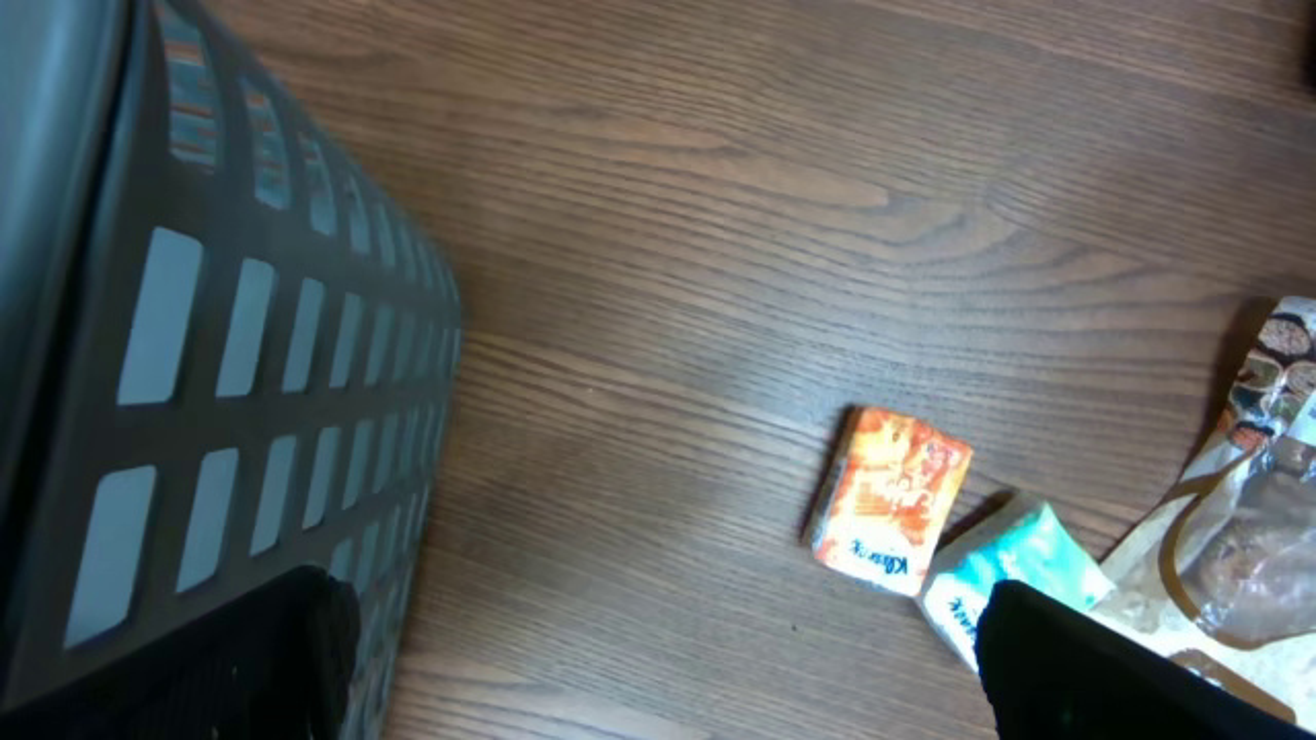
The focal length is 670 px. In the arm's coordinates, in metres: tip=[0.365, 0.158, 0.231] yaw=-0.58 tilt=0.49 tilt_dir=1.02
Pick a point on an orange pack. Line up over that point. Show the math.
Orange pack: at (901, 463)
Spot straight below the gripper: (668, 456)
Gap right in the picture ≈ 0.106 m
Gap up in the picture ≈ 0.000 m
Picture right, in the arm's axes = (cos(yaw), sin(yaw)) = (cos(-0.58), sin(-0.58)) = (0.836, -0.548)
Picture up, in the arm's axes = (-sin(yaw), cos(yaw)) = (0.548, 0.836)
Move = gap right × picture right + gap up × picture up = 0.106 × (0.836, -0.548) + 0.000 × (0.548, 0.836) = (0.089, -0.058) m
Target = tip + move = (0.365, 0.158) + (0.089, -0.058) = (0.454, 0.100) m
Length of the move = √(0.089² + (-0.058)²) = 0.106 m
Lined up already (within 0.02 m)? 0.106 ≥ 0.02, so no
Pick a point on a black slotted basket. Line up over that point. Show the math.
Black slotted basket: at (227, 391)
Spot straight below the gripper: (668, 456)
Gap right in the picture ≈ -0.079 m
Gap up in the picture ≈ 0.031 m
Picture right, in the arm's axes = (cos(yaw), sin(yaw)) = (cos(-0.58), sin(-0.58)) = (0.836, -0.548)
Picture up, in the arm's axes = (-sin(yaw), cos(yaw)) = (0.548, 0.836)
Move = gap right × picture right + gap up × picture up = -0.079 × (0.836, -0.548) + 0.031 × (0.548, 0.836) = (-0.049, 0.069) m
Target = tip + move = (0.365, 0.158) + (-0.049, 0.069) = (0.316, 0.227) m
Length of the move = √((-0.049)² + 0.069²) = 0.085 m
Lined up already (within 0.02 m)? 0.085 ≥ 0.02, so no
